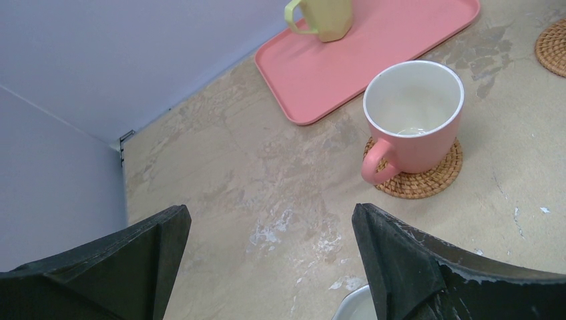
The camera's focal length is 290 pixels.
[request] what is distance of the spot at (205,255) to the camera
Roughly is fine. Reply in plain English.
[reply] It's roughly 39 cm from the lens.
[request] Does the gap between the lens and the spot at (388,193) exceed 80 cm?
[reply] No.
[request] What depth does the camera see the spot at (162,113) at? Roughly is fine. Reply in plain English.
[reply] Approximately 61 cm.
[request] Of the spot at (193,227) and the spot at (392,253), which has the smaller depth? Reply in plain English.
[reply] The spot at (392,253) is the nearer one.
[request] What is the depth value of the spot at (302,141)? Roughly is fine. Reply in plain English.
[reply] About 41 cm from the camera.
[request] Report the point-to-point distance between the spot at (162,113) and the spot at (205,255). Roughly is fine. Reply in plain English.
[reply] 36 cm
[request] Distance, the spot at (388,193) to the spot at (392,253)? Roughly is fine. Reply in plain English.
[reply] Roughly 24 cm in a straight line.
